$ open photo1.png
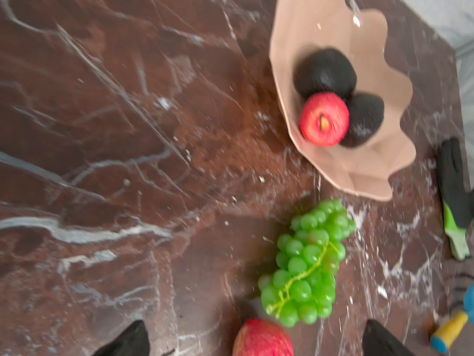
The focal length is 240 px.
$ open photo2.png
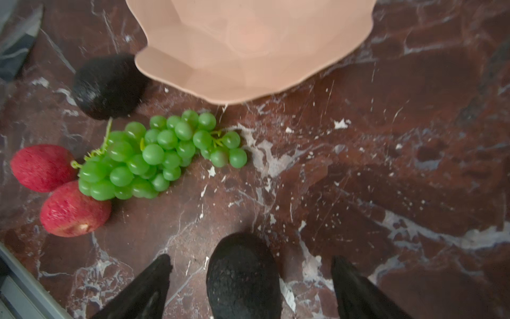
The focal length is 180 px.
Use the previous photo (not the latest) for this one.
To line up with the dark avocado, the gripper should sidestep right.
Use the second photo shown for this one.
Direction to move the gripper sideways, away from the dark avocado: right.
